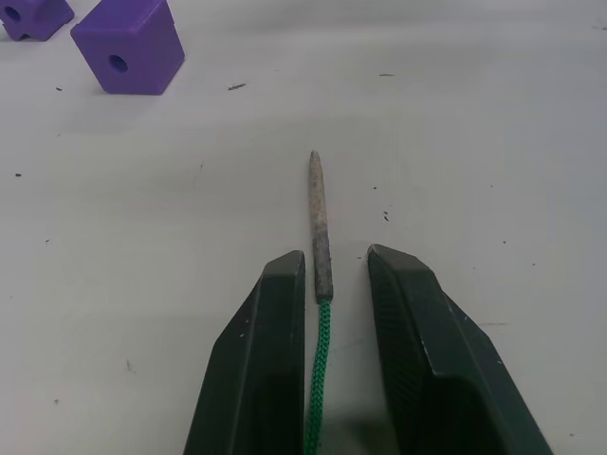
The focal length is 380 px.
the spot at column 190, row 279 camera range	10 centimetres
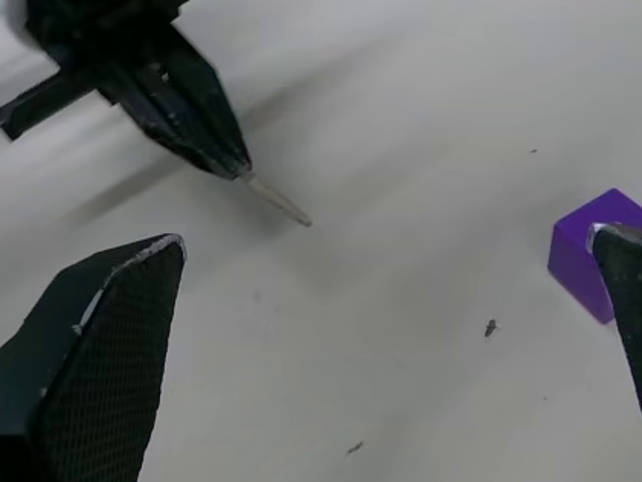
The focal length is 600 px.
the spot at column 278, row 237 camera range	25 centimetres
